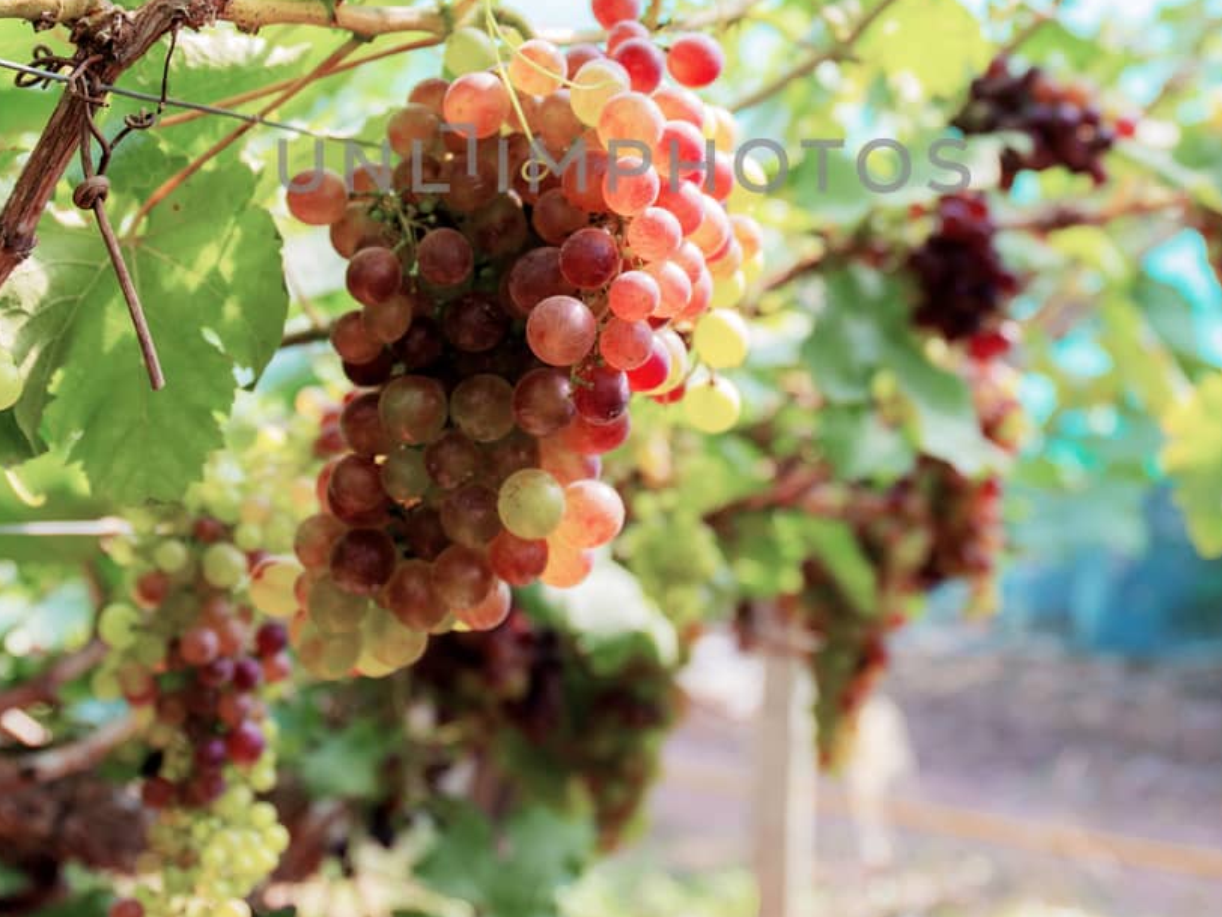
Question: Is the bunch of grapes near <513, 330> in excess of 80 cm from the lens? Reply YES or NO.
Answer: NO

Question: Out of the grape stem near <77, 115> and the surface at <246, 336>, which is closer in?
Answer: the grape stem near <77, 115>

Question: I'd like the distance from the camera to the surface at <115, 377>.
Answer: approximately 62.6 cm

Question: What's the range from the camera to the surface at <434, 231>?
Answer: approximately 58.1 cm

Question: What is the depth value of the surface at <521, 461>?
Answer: approximately 55.7 cm

